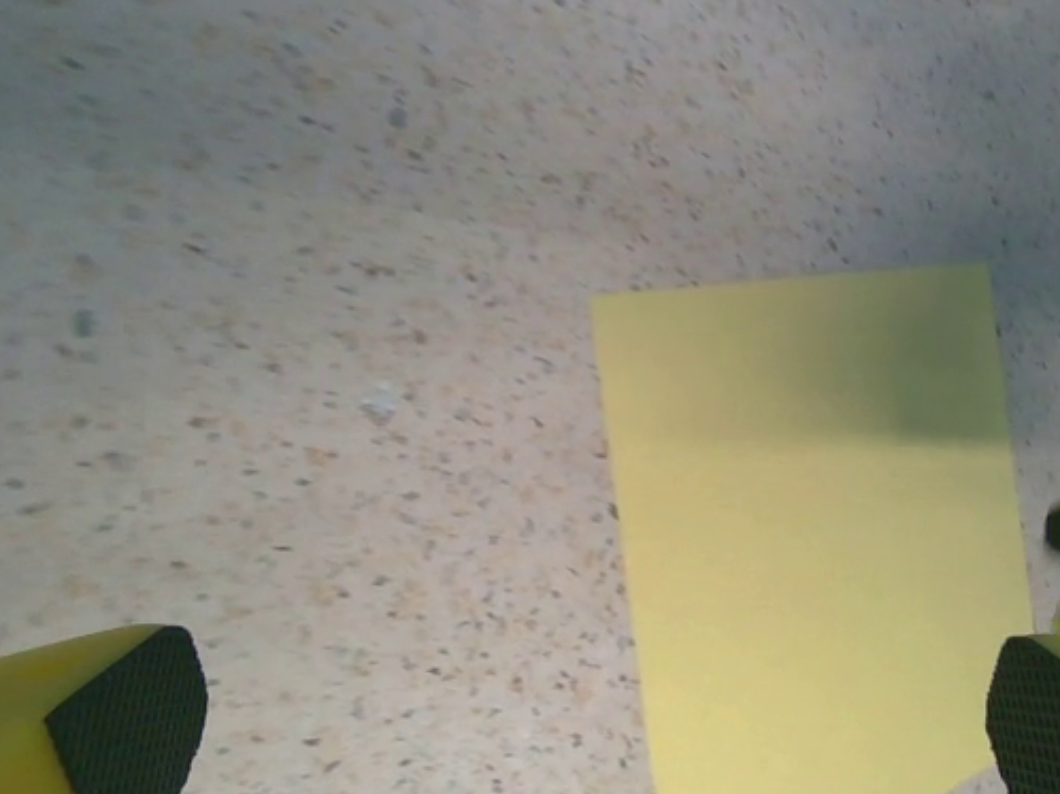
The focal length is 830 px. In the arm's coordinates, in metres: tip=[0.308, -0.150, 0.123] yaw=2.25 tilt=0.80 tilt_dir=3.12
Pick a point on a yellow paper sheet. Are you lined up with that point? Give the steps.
Yellow paper sheet: at (826, 580)
Where the gripper would land if lowered vertically: (322, 557)
Offset right in the image ≈ 0.165 m
Offset up in the image ≈ -0.017 m
Image right, in the arm's axes = (cos(yaw), sin(yaw)) = (cos(2.25), sin(2.25)) = (-0.628, 0.778)
Image up, in the arm's axes = (-sin(yaw), cos(yaw)) = (-0.778, -0.628)
Move = offset right × image right + offset up × image up = 0.165 × (-0.628, 0.778) + (-0.017) × (-0.778, -0.628) = (-0.090, 0.139) m
Goal = tip + move = (0.308, -0.150) + (-0.090, 0.139) = (0.218, -0.011) m
Distance to move = √((-0.090)² + 0.139²) = 0.166 m
Lined up (within 0.02 m)? 0.166 ≥ 0.02, so no
